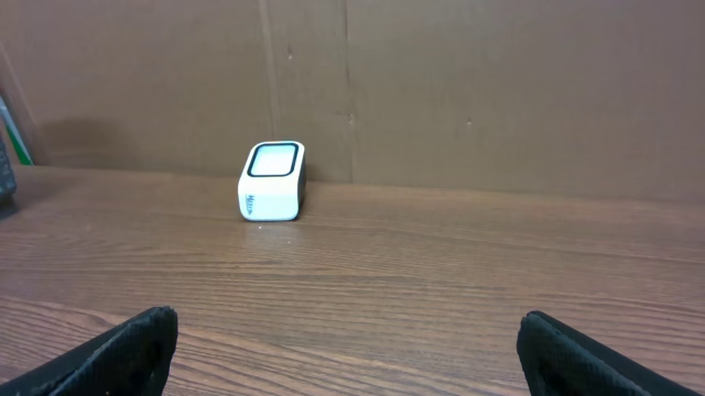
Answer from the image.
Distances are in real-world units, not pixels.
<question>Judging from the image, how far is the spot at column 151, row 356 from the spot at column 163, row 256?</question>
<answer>approx 429 mm</answer>
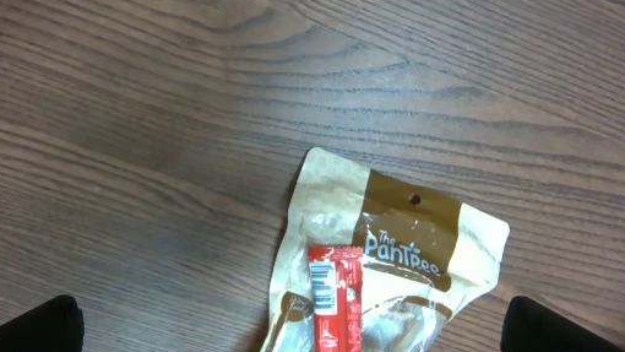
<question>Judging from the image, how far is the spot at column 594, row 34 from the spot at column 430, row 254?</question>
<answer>approx 184 mm</answer>
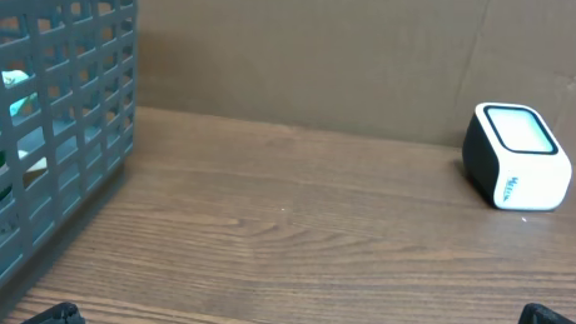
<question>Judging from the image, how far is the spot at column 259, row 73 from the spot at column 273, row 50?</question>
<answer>approx 40 mm</answer>
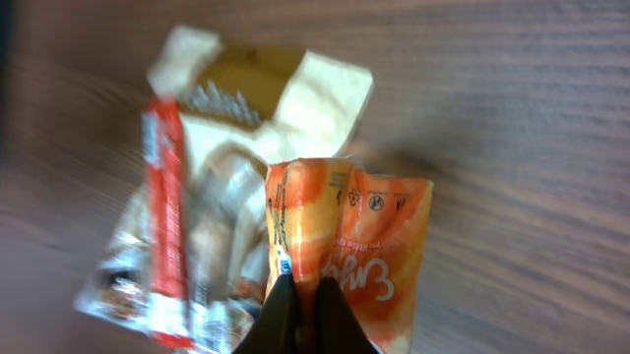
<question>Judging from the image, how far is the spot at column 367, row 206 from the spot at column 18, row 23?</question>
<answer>approx 413 mm</answer>
